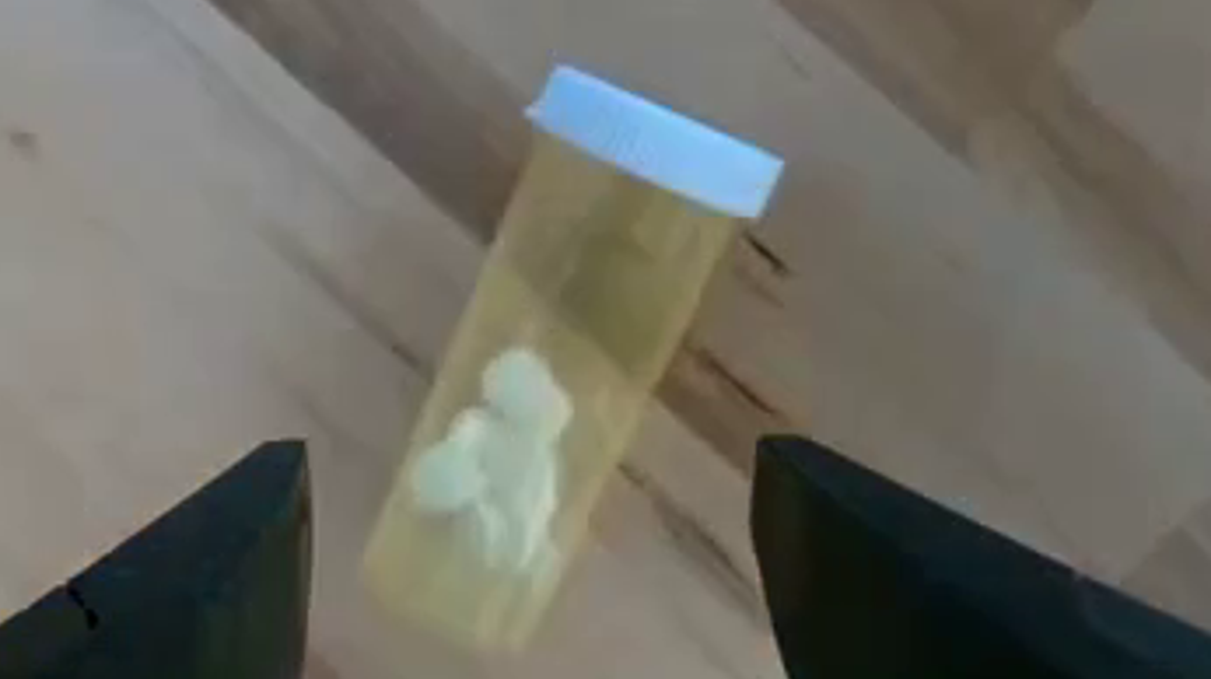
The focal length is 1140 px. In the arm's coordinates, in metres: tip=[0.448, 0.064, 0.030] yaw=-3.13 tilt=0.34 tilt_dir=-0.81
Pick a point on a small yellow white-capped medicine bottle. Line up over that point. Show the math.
Small yellow white-capped medicine bottle: pixel (551, 372)
Spot straight below the gripper: (586, 414)
Gap right in the picture ≈ -0.004 m
Gap up in the picture ≈ 0.005 m
Picture right, in the arm's axes = (cos(yaw), sin(yaw)) = (cos(-3.13), sin(-3.13)) = (-1.000, -0.012)
Picture up, in the arm's axes = (-sin(yaw), cos(yaw)) = (0.012, -1.000)
Move = gap right × picture right + gap up × picture up = -0.004 × (-1.000, -0.012) + 0.005 × (0.012, -1.000) = (0.004, -0.005) m
Goal = tip + move = (0.448, 0.064) + (0.004, -0.005) = (0.452, 0.059) m
Distance to move = √(0.004² + (-0.005)²) = 0.006 m
Lined up before moving (within 0.02 m)? 0.006 < 0.02, so yes
